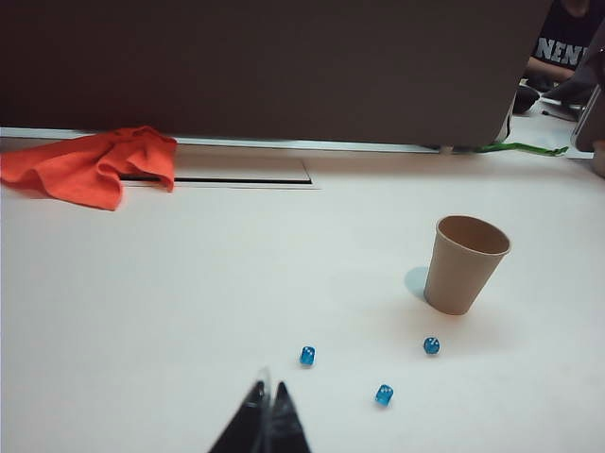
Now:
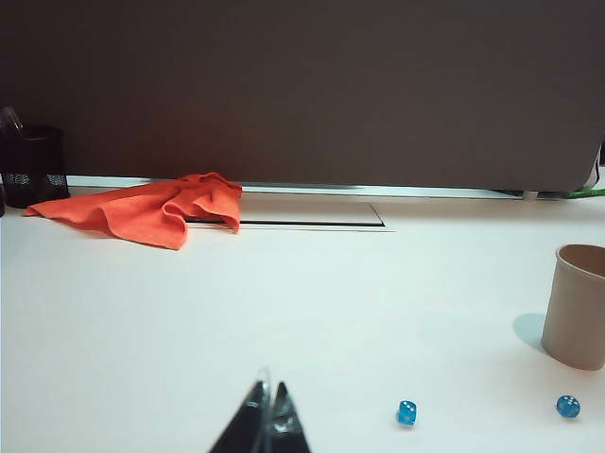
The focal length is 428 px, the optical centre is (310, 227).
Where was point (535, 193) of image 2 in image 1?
[450, 148]
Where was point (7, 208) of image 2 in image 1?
out of view
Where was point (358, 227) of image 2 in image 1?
[287, 185]
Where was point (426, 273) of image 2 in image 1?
[342, 231]
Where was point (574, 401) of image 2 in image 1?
[436, 342]
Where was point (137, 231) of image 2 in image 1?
[72, 191]
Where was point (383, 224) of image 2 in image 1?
[310, 181]
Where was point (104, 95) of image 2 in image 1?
[27, 47]
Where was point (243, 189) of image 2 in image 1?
[178, 141]
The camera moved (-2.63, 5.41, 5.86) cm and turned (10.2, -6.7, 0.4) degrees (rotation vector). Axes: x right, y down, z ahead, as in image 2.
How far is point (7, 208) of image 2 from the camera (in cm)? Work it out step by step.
Match in image 1: out of view, so can't triangulate
Depth by eye: about 60.6 cm
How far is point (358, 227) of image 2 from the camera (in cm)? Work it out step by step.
Match in image 1: (287, 185)
Lens distortion: small
Without the rotation = (287, 185) rotated by (-10.2, 6.7, -0.4) degrees = (337, 261)
Parallax in y = 261 - 227 = 34 px
Pixels from centre = 261 - 227 = 34 px
Depth = (focal length * move down - pixels from centre * move ahead) / parallax = (428 * 5.41 - 34 * 5.86) / 34 = (2315.48 - 199.24) / 34 = 2116.24 / 34 = 62.2 cm
